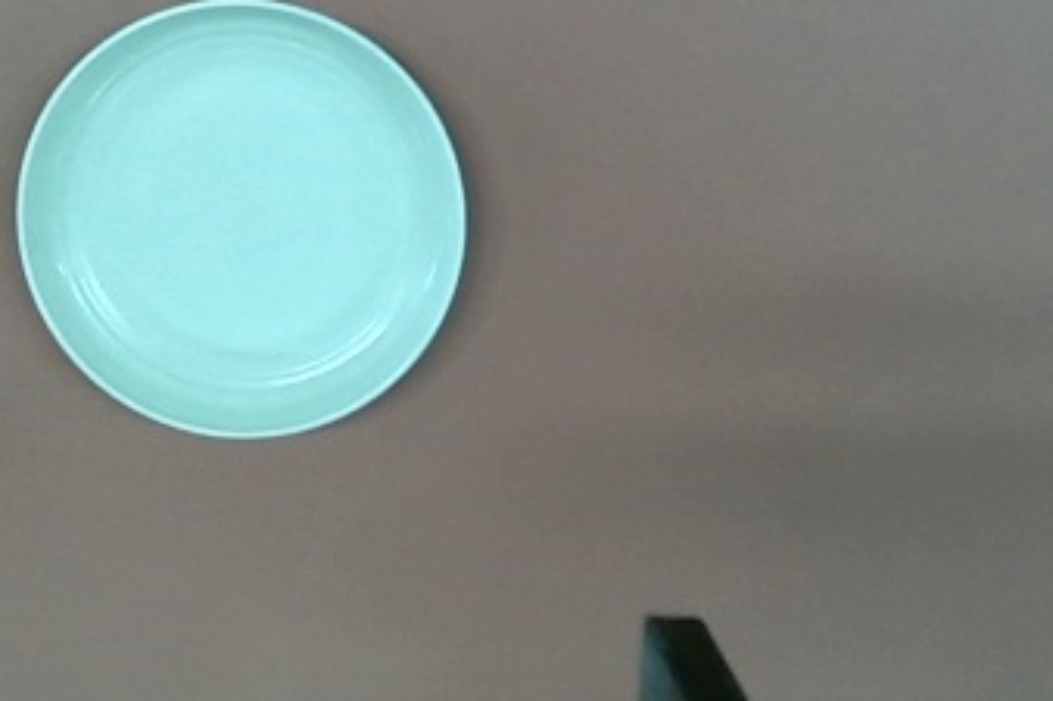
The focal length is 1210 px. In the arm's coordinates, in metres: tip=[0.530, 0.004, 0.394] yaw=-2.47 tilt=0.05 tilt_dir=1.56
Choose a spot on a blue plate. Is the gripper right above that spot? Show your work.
Blue plate: pixel (241, 213)
Going straight down, the gripper lands at: (374, 202)
Gap right in the image ≈ -0.061 m
Gap up in the image ≈ -0.006 m
Image right, in the arm's axes = (cos(yaw), sin(yaw)) = (cos(-2.47), sin(-2.47)) = (-0.783, -0.622)
Image up, in the arm's axes = (-sin(yaw), cos(yaw)) = (0.622, -0.783)
Move = gap right × image right + gap up × image up = -0.061 × (-0.783, -0.622) + (-0.006) × (0.622, -0.783) = (0.044, 0.043) m
New position = tip + move = (0.530, 0.004) + (0.044, 0.043) = (0.574, 0.047) m
Length of the move = √(0.044² + 0.043²) = 0.062 m
Lined up (within 0.02 m)? 0.062 ≥ 0.02, so no
